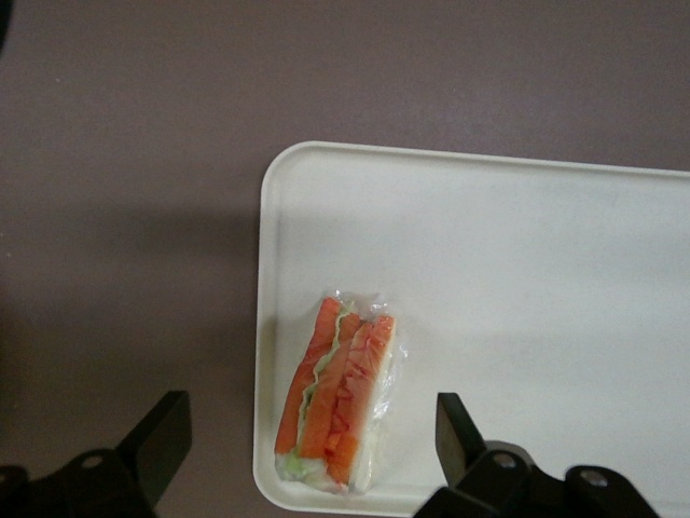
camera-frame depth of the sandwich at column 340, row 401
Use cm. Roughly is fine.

Approx. 22 cm.

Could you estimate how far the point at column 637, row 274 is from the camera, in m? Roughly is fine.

Approx. 0.28 m.

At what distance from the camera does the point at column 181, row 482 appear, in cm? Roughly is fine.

Approx. 32 cm.

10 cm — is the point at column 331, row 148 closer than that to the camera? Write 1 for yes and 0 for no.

0

